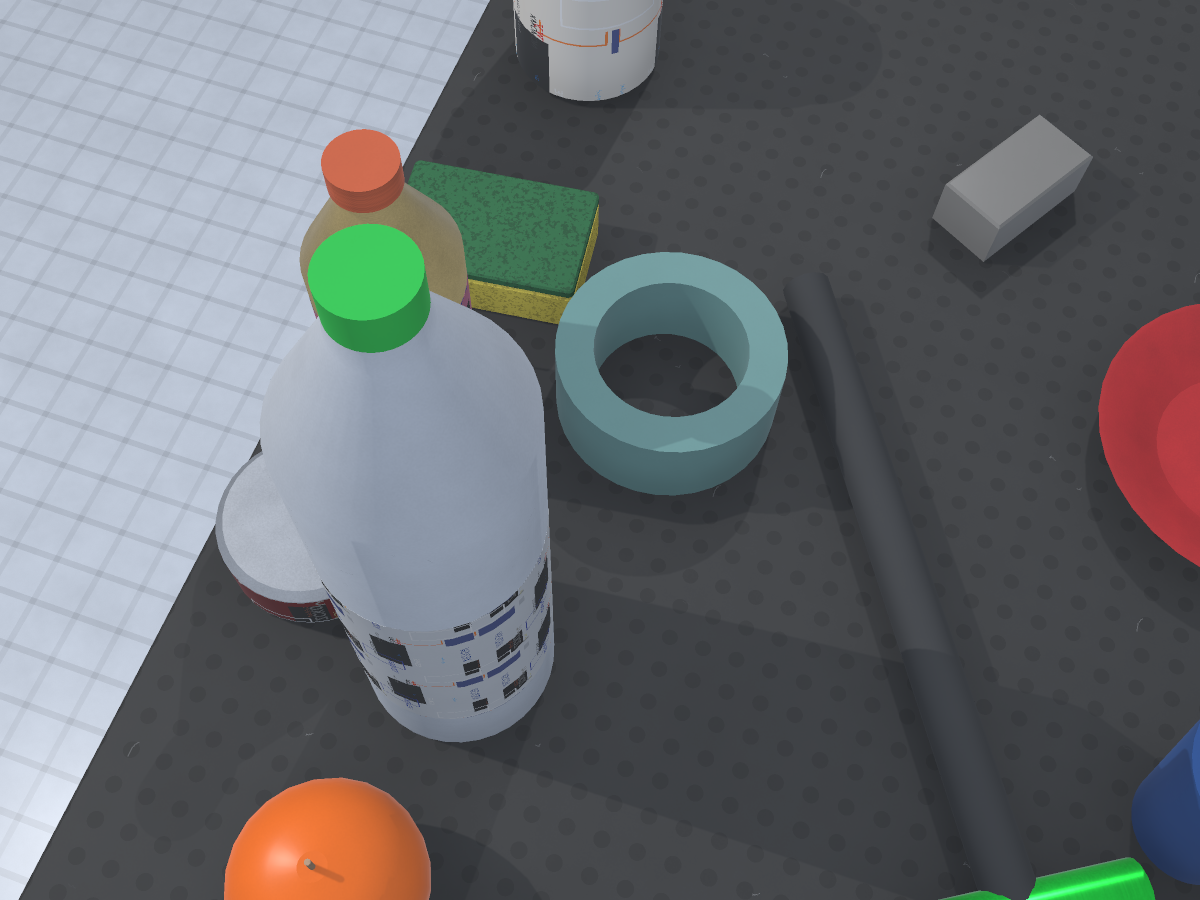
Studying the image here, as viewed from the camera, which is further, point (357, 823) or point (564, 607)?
point (564, 607)

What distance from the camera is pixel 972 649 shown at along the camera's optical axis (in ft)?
2.03

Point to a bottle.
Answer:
(418, 487)

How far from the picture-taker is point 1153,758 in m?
0.60

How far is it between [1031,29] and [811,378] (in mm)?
297

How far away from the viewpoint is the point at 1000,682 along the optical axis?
0.61 m

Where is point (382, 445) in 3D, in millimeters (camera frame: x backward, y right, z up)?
(-365, -61, 1)

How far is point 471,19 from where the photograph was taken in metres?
1.77

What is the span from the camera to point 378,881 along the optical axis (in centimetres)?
50.0

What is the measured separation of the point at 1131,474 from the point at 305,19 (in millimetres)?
1429

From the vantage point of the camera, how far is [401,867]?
1.668ft

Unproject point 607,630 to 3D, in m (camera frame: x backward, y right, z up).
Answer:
(-0.619, 0.004, -0.086)

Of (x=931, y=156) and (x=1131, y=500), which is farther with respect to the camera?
(x=931, y=156)

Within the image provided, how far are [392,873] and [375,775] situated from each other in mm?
86

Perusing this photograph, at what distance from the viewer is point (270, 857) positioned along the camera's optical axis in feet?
1.64

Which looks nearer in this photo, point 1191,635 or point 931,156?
point 1191,635

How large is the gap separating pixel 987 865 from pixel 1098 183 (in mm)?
399

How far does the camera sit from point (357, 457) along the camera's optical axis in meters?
0.37
